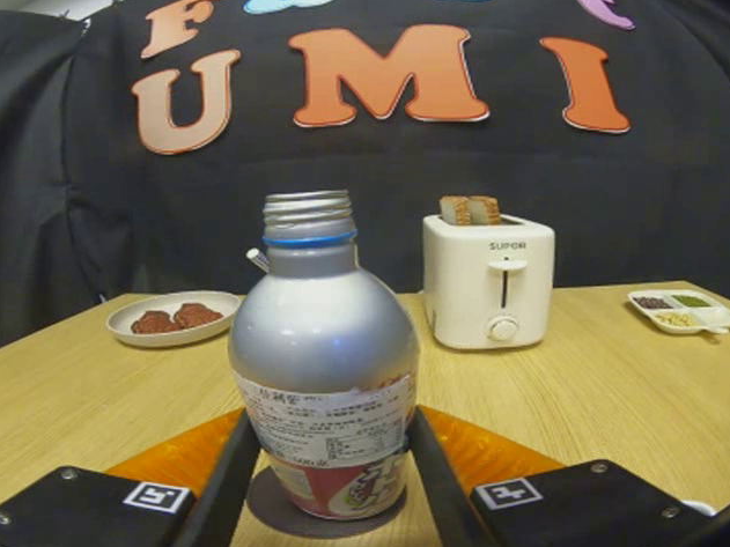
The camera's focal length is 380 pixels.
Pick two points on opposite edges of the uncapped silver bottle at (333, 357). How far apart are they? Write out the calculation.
Physical size ≈ 5.6 cm
Endpoints: (230, 357), (418, 357)
Size in the image = 418 − 230 = 188 px
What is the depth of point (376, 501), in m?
0.131
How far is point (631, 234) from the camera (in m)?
0.580
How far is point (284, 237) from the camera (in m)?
0.102
